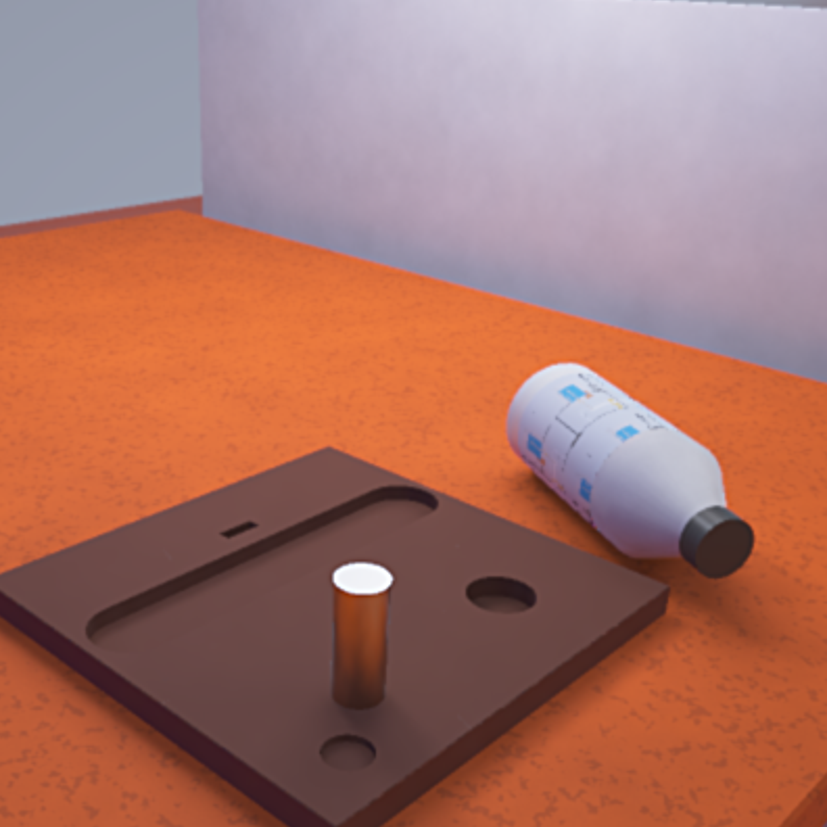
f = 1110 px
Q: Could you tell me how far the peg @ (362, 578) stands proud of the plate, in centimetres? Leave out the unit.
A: 4.9
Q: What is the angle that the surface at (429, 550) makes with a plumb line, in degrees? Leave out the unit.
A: 90
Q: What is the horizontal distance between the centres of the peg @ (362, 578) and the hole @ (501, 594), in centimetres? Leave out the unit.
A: 9.6
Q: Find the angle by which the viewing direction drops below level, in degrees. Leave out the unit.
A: 22
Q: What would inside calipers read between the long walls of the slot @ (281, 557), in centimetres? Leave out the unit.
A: 3.8
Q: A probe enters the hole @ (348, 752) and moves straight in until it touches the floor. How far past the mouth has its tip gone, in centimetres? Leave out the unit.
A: 0.3
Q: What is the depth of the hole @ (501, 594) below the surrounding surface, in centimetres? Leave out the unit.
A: 1.0
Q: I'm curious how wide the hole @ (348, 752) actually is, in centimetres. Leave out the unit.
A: 1.9
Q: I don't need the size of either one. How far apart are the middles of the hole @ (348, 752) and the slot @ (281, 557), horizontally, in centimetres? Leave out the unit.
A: 13.9
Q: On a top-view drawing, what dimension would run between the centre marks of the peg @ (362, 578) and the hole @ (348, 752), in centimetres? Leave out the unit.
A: 3.4
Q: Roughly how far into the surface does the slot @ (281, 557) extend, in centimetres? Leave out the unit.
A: 0.8
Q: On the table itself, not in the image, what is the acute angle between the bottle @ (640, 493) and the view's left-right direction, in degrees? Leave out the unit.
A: 69
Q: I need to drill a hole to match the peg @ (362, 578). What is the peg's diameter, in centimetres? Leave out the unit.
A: 2.0
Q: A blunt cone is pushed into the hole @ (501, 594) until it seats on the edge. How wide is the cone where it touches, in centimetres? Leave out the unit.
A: 3.1
